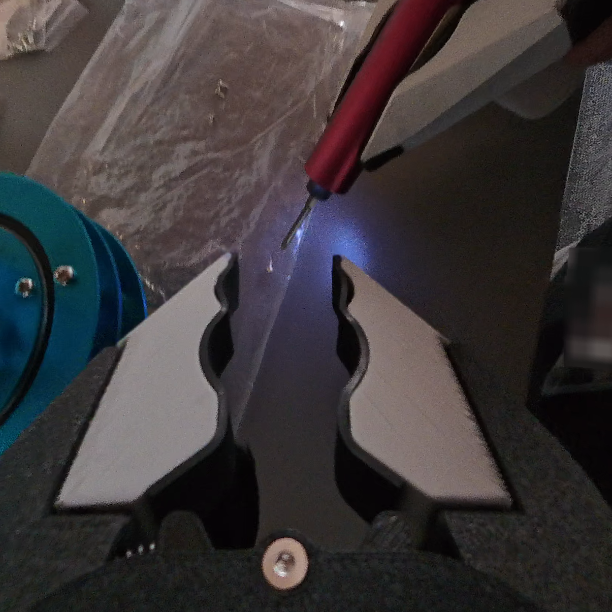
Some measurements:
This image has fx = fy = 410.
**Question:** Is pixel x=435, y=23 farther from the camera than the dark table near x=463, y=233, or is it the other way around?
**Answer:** The dark table near x=463, y=233.

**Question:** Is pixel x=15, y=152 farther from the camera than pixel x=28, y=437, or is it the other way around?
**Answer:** Pixel x=15, y=152.

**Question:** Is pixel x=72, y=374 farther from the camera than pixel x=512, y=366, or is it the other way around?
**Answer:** Pixel x=512, y=366.

